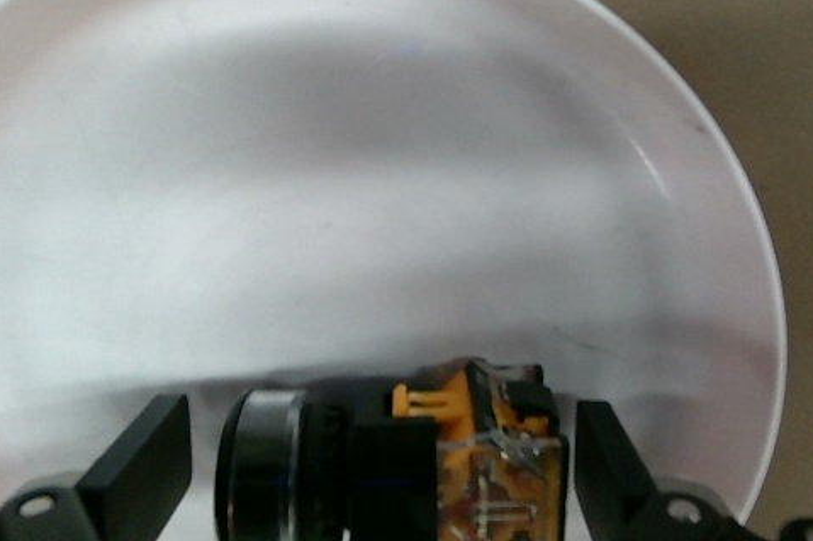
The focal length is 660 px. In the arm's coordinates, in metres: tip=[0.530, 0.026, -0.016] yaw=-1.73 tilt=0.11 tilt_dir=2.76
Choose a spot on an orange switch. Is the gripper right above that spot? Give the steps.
Orange switch: pixel (481, 479)
Spot straight below the gripper: (388, 416)
Gap right in the picture ≈ 0.021 m
Gap up in the picture ≈ 0.010 m (as if seen from straight overhead; perspective puts the point's pixel below the landing spot)
Picture right, in the arm's axes = (cos(yaw), sin(yaw)) = (cos(-1.73), sin(-1.73)) = (-0.159, -0.987)
Picture up, in the arm's axes = (-sin(yaw), cos(yaw)) = (0.987, -0.159)
Move = gap right × picture right + gap up × picture up = 0.021 × (-0.159, -0.987) + 0.010 × (0.987, -0.159) = (0.007, -0.022) m
Goal = tip + move = (0.530, 0.026) + (0.007, -0.022) = (0.537, 0.004) m
Distance to move = √(0.007² + (-0.022)²) = 0.023 m
Lined up (within 0.02 m)? 0.023 ≥ 0.02, so no
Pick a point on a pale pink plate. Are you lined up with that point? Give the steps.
Pale pink plate: pixel (326, 160)
Spot straight below the gripper: (388, 416)
Gap right in the picture ≈ -0.010 m
Gap up in the picture ≈ 0.067 m
Picture right, in the arm's axes = (cos(yaw), sin(yaw)) = (cos(-1.73), sin(-1.73)) = (-0.159, -0.987)
Picture up, in the arm's axes = (-sin(yaw), cos(yaw)) = (0.987, -0.159)
Move = gap right × picture right + gap up × picture up = -0.010 × (-0.159, -0.987) + 0.067 × (0.987, -0.159) = (0.068, -0.001) m
Goal = tip + move = (0.530, 0.026) + (0.068, -0.001) = (0.598, 0.025) m
Distance to move = √(0.068² + (-0.001)²) = 0.068 m
Lined up (within 0.02 m)? 0.068 ≥ 0.02, so no
